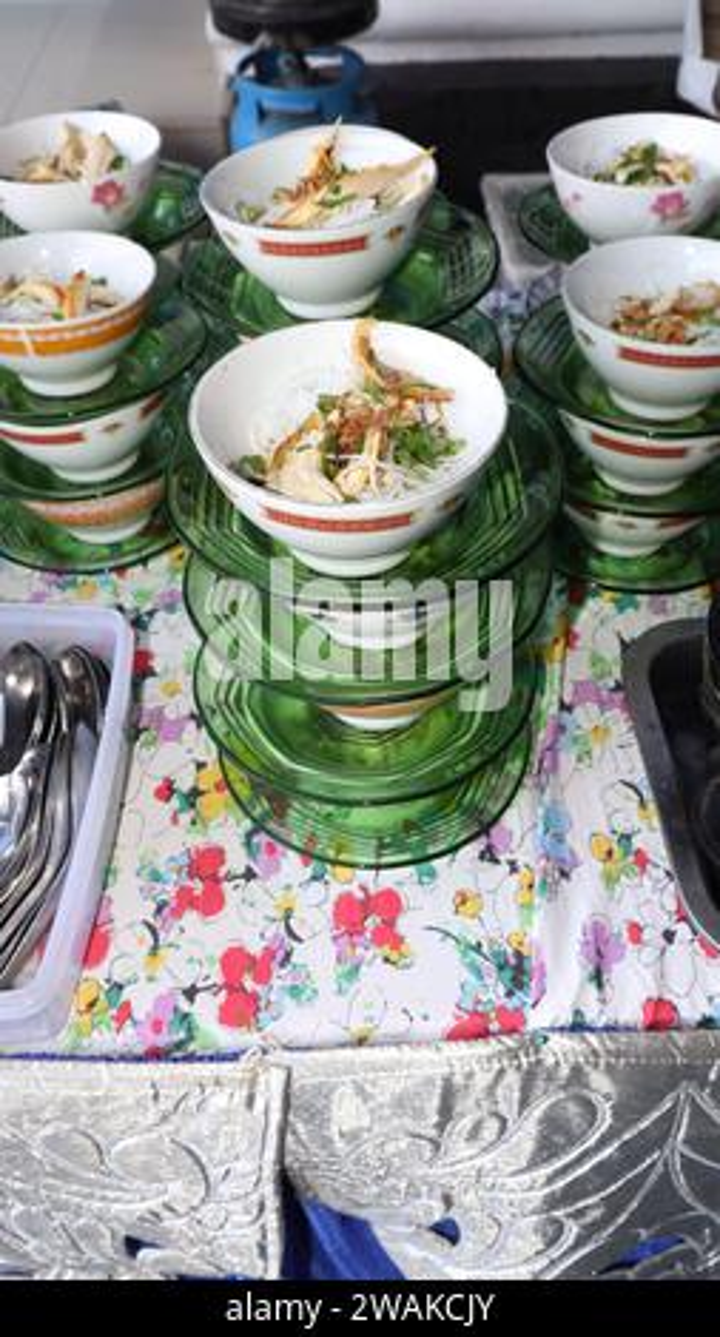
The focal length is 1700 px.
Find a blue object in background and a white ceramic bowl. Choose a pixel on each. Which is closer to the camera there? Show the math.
Blue object in background: at (297, 95), depth ~ 109.7 cm
White ceramic bowl: at (334, 368), depth ~ 80.8 cm
Depths: 80.8 < 109.7
Answer: white ceramic bowl
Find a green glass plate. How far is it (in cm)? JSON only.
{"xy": [439, 556], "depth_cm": 78.6}
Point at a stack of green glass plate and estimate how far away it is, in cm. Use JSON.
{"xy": [374, 667], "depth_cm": 75.9}
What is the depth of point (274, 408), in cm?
78.7
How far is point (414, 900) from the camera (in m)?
0.756
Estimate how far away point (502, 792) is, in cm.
79.4
